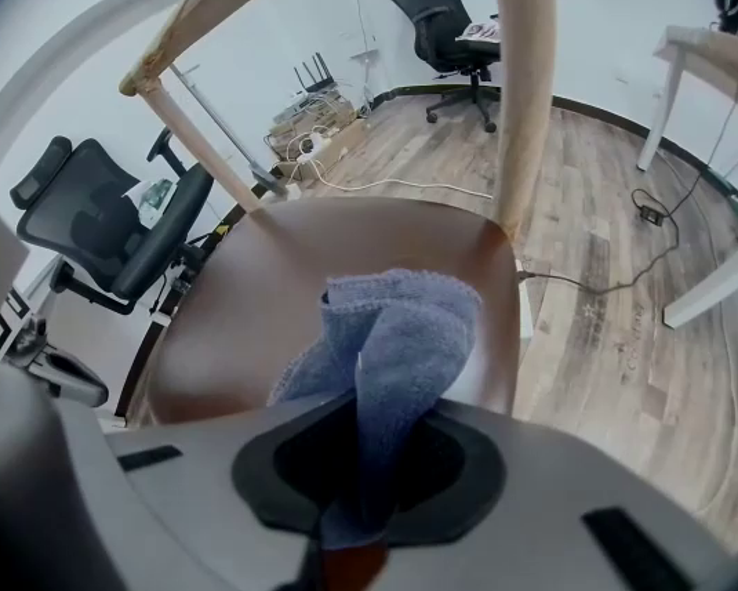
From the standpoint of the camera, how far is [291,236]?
8.46 inches

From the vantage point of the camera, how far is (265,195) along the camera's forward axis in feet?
3.55

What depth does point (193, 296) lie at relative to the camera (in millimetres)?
237

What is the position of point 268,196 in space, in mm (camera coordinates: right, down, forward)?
(-585, -568, 1076)

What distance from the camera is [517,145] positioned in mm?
86

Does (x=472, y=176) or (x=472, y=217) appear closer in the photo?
(x=472, y=217)

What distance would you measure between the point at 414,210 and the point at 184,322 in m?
0.30

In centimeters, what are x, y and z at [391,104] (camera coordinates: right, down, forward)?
(18.1, -167.0, 142.5)

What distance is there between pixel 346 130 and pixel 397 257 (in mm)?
1362

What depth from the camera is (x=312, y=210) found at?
0.23 meters

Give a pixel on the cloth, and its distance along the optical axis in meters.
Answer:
[389,351], 0.084 meters

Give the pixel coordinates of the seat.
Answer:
(291, 298)

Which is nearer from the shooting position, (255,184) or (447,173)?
(447,173)

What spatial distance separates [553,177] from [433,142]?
0.62 m

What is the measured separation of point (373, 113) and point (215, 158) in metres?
1.80

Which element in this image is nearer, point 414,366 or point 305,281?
point 414,366

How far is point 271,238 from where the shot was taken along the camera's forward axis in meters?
0.23

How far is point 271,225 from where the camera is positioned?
243mm

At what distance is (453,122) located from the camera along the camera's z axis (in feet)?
3.27
